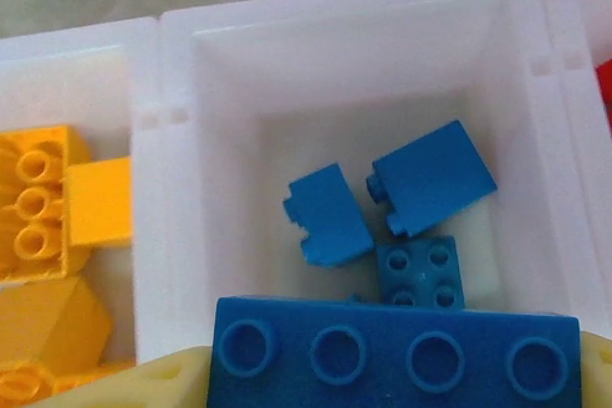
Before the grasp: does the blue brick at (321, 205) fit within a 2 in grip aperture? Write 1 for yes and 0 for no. 1
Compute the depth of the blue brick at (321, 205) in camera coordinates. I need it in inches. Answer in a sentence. The range from the camera to the blue brick at (321, 205) is 6.6 in.
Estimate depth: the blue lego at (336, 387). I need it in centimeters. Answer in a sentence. Measured from the camera, the blue lego at (336, 387) is 8.0 cm away.
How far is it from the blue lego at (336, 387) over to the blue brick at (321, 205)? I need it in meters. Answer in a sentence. The blue brick at (321, 205) lies at a distance from the blue lego at (336, 387) of about 0.092 m.
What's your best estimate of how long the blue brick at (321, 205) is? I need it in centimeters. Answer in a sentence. The span of the blue brick at (321, 205) along its longest direction is 3.3 cm.
